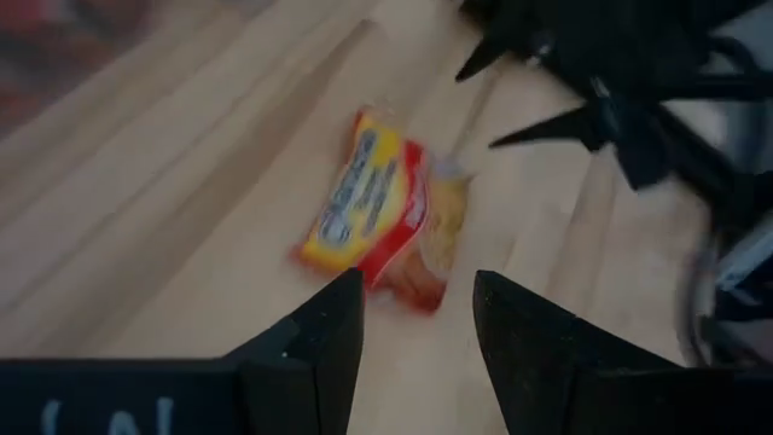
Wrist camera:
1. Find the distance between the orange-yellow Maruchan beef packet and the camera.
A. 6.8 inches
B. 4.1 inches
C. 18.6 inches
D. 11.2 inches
D
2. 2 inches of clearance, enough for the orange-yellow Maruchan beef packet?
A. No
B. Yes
A
